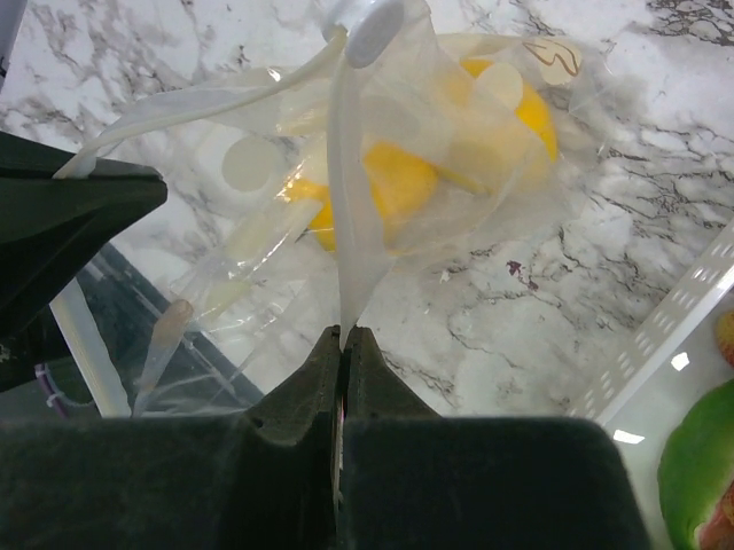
From the lens, the point at x=661, y=476 is about 10.4 inches away.
When the point at x=301, y=354 and the point at x=676, y=93 are compared by distance to the camera, the closer is the point at x=676, y=93.
The point at x=192, y=408 is at a depth of 16.4 inches.
Measured from the camera, the point at x=232, y=311 is 15.2 inches away.
Seen from the camera, the point at x=506, y=321 lies at a depth of 11.7 inches.
